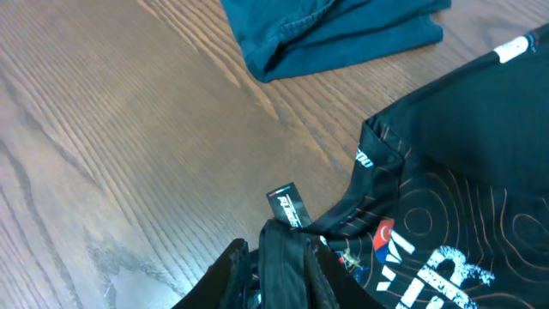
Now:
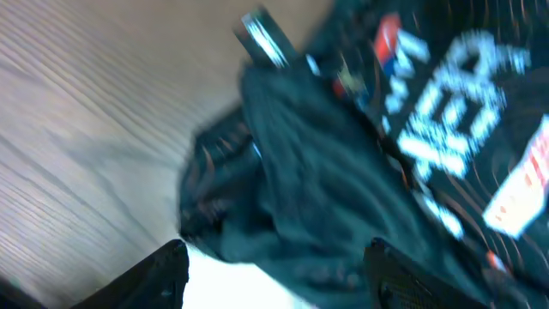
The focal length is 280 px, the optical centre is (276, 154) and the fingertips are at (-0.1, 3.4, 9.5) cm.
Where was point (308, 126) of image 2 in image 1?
[308, 291]
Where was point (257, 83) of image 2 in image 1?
[276, 245]
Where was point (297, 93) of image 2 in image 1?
[303, 262]
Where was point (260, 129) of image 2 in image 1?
[268, 282]
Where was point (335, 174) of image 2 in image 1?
out of view
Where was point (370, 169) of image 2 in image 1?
out of view
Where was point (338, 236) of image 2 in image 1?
out of view
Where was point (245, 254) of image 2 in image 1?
out of view
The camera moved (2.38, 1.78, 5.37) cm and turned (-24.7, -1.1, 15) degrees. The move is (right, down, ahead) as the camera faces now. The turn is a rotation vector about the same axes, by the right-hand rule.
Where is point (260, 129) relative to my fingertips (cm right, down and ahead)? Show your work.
Match in image 1: (268, 282)
Lens distortion: small
Corrected for the turn = (268, 282) rotated by (24.7, 1.1, -15) degrees = (289, 152)
Disparity in x = 289 - 260 = 29 px
Pixels from centre = 289 - 276 = 13 px
Depth = (focal length · move right - pixels from centre · move ahead) / disparity = (280 · 2.38 - 13 · 5.37) / 29 = (666.4 - 69.81) / 29 = 596.59 / 29 = 20.6 cm
Right of the camera = (x - centre x) · depth / focal length = (260 - 276) · 20.6 / 280 = -1.2 cm
Down from the camera = (y - centre y) · depth / focal length = (129 - 154) · 20.6 / 280 = -1.8 cm
Offset = (right, down, depth) - fingertips = (-1.2, -1.8, 20.6) - (-0.1, 3.4, 9.5) = (-1.1, -5.2, 11.1) cm
Is that point where the fingertips would close? no
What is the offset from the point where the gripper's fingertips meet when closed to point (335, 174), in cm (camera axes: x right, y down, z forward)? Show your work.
Match in image 1: out of view, so can't triangulate
Depth by eye ≈ 20.4 cm
Right of the camera = (x - centre x) · depth / focal length = (335 - 276) · 20.4 / 280 = 4.3 cm
Down from the camera = (y - centre y) · depth / focal length = (174 - 154) · 20.4 / 280 = 1.5 cm
Offset = (right, down, depth) - fingertips = (4.3, 1.5, 20.4) - (-0.1, 3.4, 9.5) = (4.4, -1.9, 10.9) cm
Is that point where the fingertips would close? no
